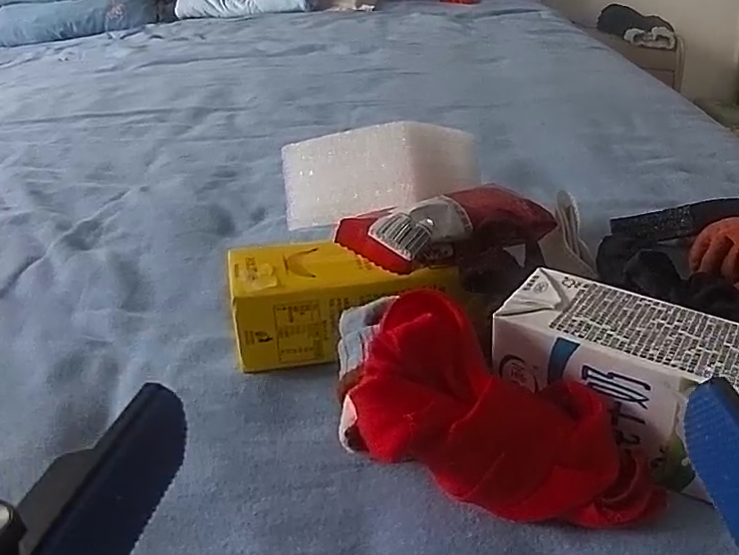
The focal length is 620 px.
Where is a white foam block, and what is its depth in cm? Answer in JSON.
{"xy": [378, 171], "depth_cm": 29.9}
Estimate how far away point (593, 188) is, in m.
0.46
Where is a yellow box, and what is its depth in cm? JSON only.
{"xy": [312, 307], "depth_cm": 24.6}
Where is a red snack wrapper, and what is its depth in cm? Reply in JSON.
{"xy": [443, 231], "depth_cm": 25.2}
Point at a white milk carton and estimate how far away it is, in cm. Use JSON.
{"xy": [654, 357], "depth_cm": 17.9}
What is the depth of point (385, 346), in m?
0.18
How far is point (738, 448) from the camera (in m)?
0.09
